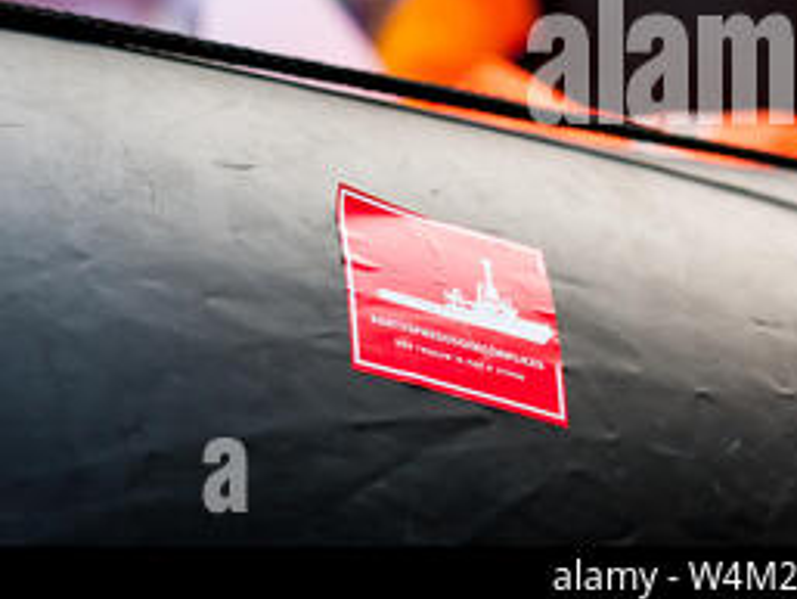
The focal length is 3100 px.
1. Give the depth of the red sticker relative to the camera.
1.86 meters
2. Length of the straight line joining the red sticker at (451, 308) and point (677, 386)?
0.15 meters
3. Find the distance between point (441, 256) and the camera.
1.88 meters
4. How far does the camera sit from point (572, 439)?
1.84 meters
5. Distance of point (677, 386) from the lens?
1.88 meters
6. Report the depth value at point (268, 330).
1.80 meters
